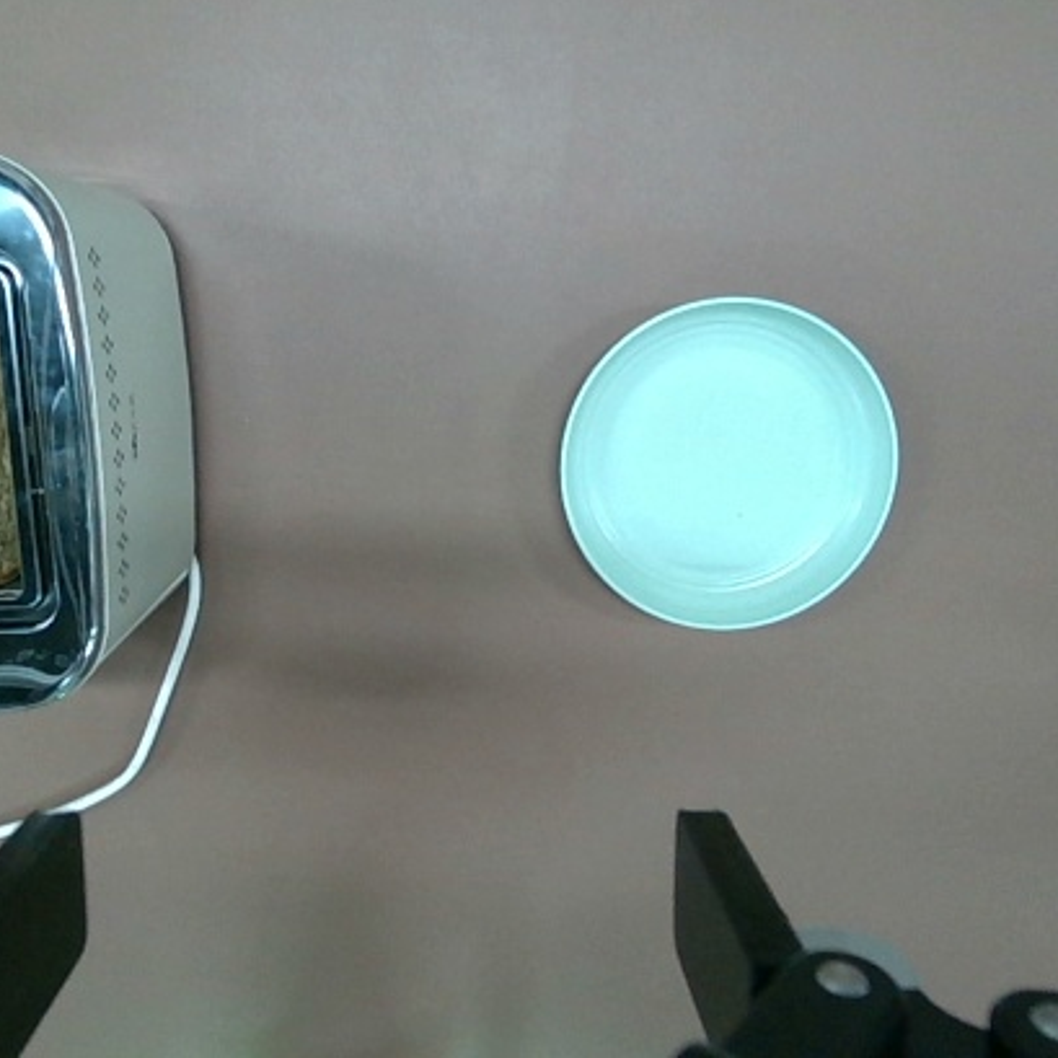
If the robot was trying to centre the mint-green plate at (733, 430), did its aim overshoot to the right?
=> no
Does hugging the left side of the frame give more or less clearance from the mint-green plate at (733, 430) than hugging the right side?
=> more
